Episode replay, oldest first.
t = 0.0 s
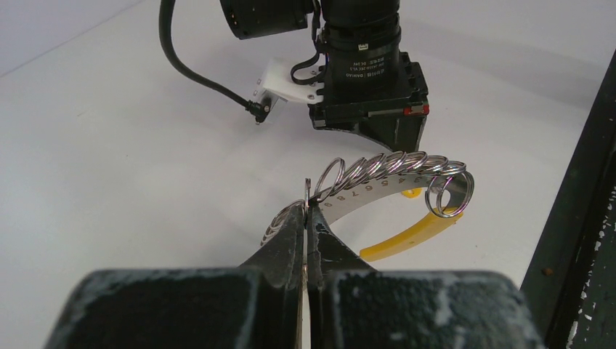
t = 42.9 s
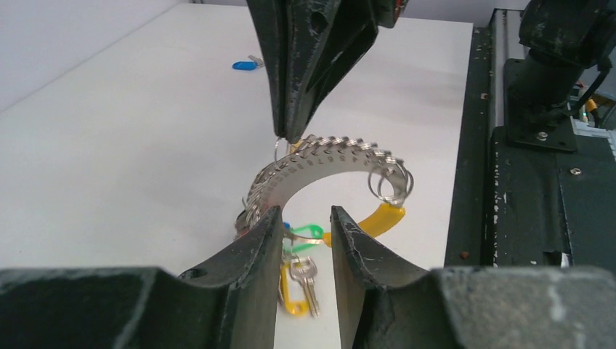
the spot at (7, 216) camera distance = 36.0 centimetres
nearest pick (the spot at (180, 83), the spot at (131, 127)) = The spot at (131, 127)
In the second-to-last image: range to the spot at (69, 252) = 29.7 centimetres
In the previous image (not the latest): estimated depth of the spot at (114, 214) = 31.9 centimetres
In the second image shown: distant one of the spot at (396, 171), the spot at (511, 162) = The spot at (511, 162)
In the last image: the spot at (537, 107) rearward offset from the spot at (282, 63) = 23.6 centimetres
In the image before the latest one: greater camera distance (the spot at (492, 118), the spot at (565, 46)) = The spot at (565, 46)
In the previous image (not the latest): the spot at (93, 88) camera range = 43.1 centimetres
